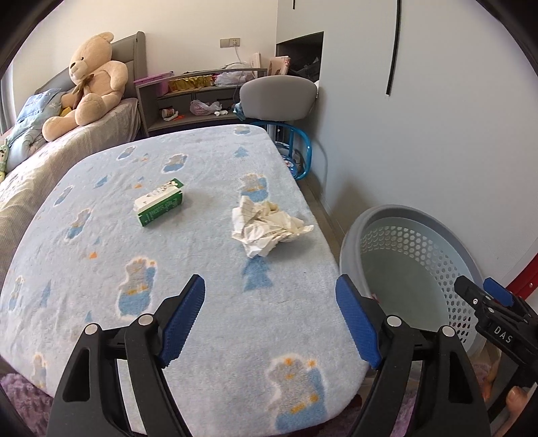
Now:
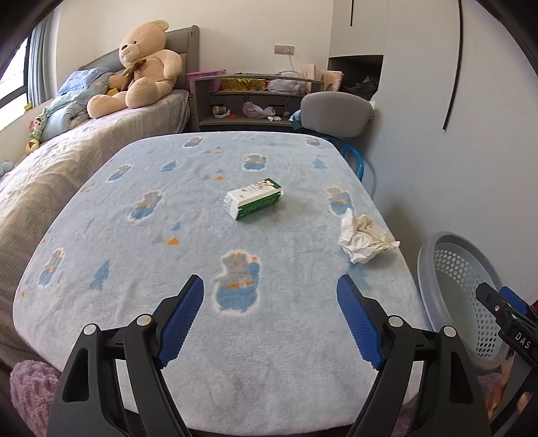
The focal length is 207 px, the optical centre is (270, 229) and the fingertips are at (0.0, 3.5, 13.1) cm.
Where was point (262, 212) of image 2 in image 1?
[167, 214]
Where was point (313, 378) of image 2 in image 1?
[199, 386]
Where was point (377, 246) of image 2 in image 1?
[274, 235]
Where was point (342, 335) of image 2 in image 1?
[230, 341]
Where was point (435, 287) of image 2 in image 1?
[356, 271]
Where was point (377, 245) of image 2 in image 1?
[274, 234]
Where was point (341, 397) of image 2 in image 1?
[230, 409]
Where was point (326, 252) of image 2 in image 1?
[224, 248]
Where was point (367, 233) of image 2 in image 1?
[265, 221]
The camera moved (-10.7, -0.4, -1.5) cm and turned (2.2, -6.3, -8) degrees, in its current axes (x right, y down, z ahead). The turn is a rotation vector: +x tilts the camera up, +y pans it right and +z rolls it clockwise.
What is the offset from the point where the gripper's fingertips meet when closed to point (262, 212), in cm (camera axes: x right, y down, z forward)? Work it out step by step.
Same point in image 1: (167, 214)
Lens distortion: too large to triangulate
Depth by eye ≈ 31.8 cm
Right of the camera = (x - centre x) * depth / focal length = (262 - 270) * 31.8 / 207 = -1.2 cm
Down from the camera = (y - centre y) * depth / focal length = (212 - 229) * 31.8 / 207 = -2.6 cm
From the fingertips = (right, down, depth) - fingertips = (-1.2, -2.6, 31.8) - (0.0, 3.5, 13.1) = (-1.2, -6.1, 18.7) cm
Between the fingers? no
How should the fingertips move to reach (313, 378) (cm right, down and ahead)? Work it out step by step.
Same point in image 1: (199, 386)
Lens distortion: too large to triangulate
Depth by eye ≈ 15.3 cm
Right of the camera ≈ 4.1 cm
Down from the camera ≈ 13.9 cm
From the fingertips = (right, down, depth) - fingertips = (4.1, 13.9, 15.3) - (0.0, 3.5, 13.1) = (4.1, 10.4, 2.2) cm
Between the fingers? no
